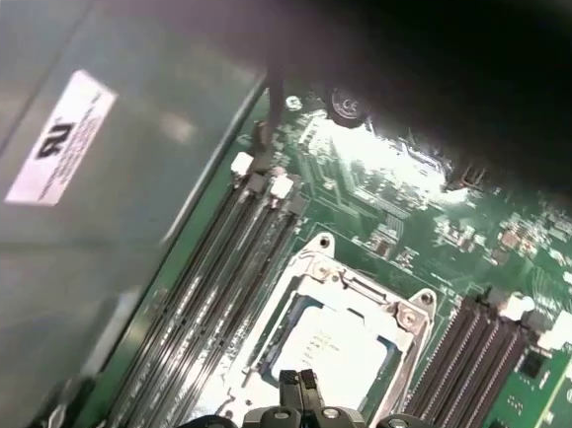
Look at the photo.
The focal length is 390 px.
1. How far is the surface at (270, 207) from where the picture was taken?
18.6 cm
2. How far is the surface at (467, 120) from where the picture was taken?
19.2 cm
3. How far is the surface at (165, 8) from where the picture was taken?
9.4 cm
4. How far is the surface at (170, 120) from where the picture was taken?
12.7 cm
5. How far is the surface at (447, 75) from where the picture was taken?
19.3 cm
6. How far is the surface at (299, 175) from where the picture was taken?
19.2 cm
